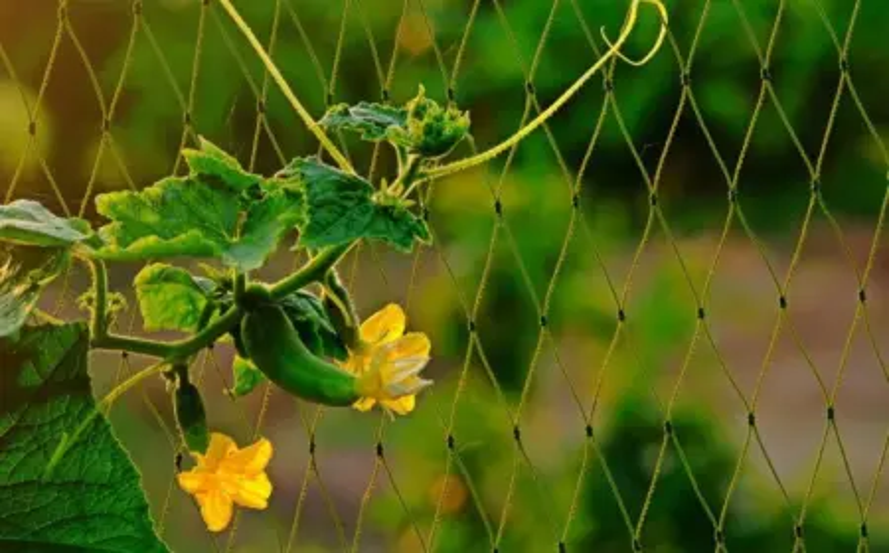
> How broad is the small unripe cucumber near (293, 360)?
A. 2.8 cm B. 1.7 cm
B. 1.7 cm
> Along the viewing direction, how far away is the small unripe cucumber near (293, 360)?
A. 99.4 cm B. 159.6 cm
A. 99.4 cm
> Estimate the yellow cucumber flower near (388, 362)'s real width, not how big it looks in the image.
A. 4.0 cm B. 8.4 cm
A. 4.0 cm
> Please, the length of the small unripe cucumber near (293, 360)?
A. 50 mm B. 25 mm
A. 50 mm
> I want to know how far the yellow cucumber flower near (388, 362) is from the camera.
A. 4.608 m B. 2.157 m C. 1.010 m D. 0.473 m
C. 1.010 m
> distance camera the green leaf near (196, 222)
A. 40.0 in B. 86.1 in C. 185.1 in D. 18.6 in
A. 40.0 in
